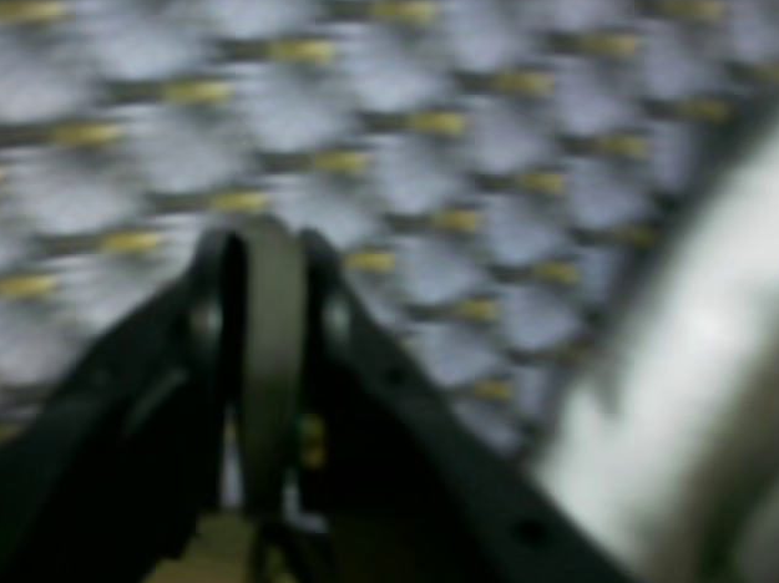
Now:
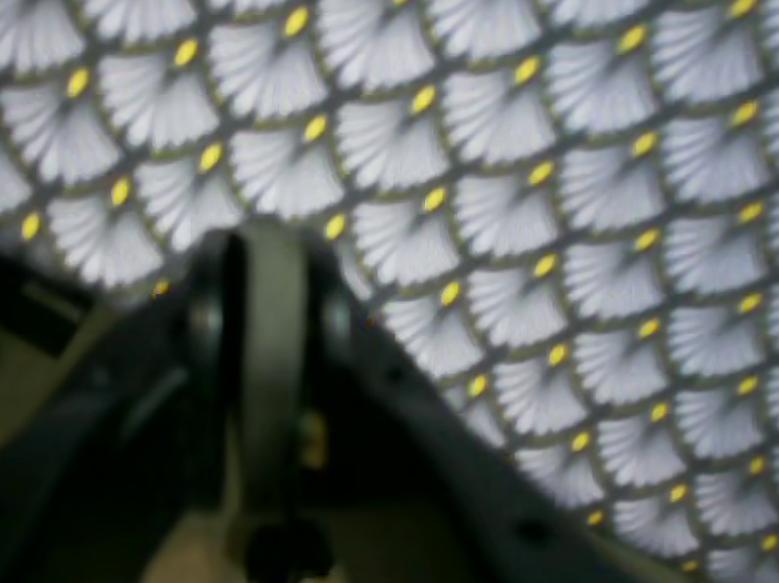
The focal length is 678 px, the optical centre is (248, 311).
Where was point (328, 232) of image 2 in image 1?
out of view
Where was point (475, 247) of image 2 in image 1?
[55, 236]
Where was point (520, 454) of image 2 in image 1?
hidden
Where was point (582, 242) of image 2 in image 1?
[182, 217]
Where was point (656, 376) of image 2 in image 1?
hidden
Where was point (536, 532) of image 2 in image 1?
on the gripper
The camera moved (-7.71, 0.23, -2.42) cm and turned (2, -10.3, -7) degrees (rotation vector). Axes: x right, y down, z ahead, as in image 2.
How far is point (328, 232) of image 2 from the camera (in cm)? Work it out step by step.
Match in image 1: out of view, so can't triangulate
Estimated depth: about 18.6 cm
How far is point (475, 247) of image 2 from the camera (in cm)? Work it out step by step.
Match in image 1: (55, 236)
Lens distortion: small
With the camera's turn undone = (55, 236) rotated by (-2, 10.3, 7) degrees = (190, 247)
Shift in x = 190 - 475 = -285 px
Pixels from centre = 190 - 248 = -58 px
Depth = (focal length * move right - pixels from centre * move ahead) / shift = (678 * (-7.71) - (-58) * (-2.42)) / (-285) = (-5227.38 - 140.36) / (-285) = -5367.74 / (-285) = 18.8 cm
